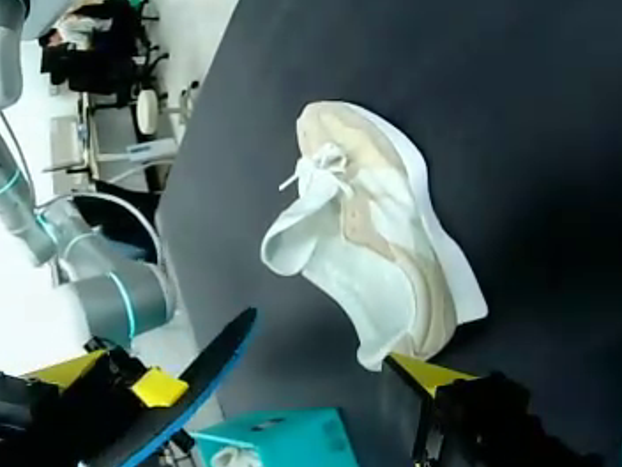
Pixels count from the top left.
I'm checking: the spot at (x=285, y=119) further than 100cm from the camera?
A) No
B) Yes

A)

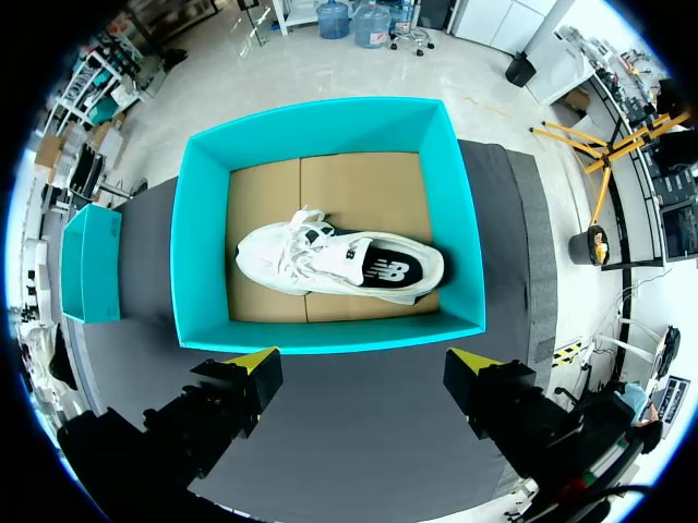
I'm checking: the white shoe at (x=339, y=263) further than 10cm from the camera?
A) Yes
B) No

A)

